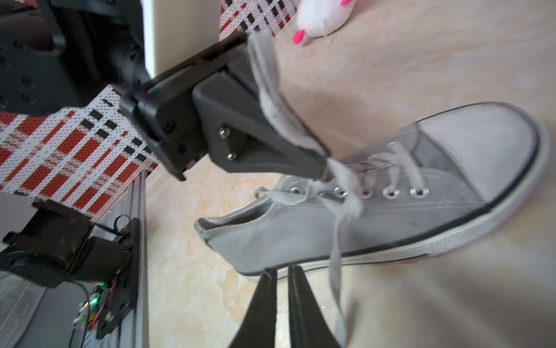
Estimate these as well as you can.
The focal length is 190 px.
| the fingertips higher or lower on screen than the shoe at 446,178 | Lower. |
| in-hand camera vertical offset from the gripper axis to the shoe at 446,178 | 3 centimeters up. |
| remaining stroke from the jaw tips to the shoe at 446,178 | 5 centimeters. |
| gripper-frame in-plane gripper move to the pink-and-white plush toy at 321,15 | 7 centimeters to the right, 17 centimeters up. |
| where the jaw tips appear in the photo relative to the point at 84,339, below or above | Above. |
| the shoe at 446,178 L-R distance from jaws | 11 centimeters to the right. |
